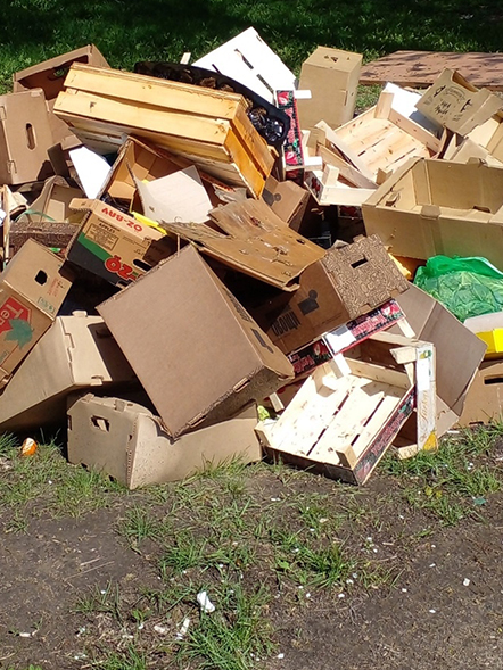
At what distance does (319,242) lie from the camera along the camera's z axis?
552 centimetres

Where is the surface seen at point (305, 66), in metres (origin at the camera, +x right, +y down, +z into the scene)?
(0.33, -1.66, 7.20)

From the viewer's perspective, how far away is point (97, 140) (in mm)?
5544

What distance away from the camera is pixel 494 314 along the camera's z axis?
16.1 feet

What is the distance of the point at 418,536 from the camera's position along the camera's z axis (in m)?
4.04

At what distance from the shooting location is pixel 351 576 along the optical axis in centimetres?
383

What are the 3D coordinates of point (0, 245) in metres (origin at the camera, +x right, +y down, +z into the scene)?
(-1.07, -0.39, 5.05)

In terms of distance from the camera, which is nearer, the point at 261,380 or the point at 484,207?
the point at 261,380

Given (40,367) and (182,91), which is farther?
(182,91)

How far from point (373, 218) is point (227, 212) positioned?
759mm

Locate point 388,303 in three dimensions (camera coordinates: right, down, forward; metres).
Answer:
(0.53, -0.13, 4.57)

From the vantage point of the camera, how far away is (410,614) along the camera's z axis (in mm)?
3692

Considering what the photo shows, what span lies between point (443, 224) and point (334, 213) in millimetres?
638

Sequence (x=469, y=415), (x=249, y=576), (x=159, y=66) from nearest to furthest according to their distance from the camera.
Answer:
(x=249, y=576), (x=469, y=415), (x=159, y=66)

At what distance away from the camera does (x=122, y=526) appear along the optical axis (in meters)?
4.00

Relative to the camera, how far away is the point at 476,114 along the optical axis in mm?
6260

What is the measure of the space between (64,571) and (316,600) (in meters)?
0.79

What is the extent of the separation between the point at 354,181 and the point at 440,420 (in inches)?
62.0

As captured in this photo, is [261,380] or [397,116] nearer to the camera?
[261,380]

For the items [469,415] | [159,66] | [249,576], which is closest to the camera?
[249,576]

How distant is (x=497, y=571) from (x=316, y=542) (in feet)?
1.92

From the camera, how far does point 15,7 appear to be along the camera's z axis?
1436 centimetres

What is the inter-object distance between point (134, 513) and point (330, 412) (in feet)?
2.89
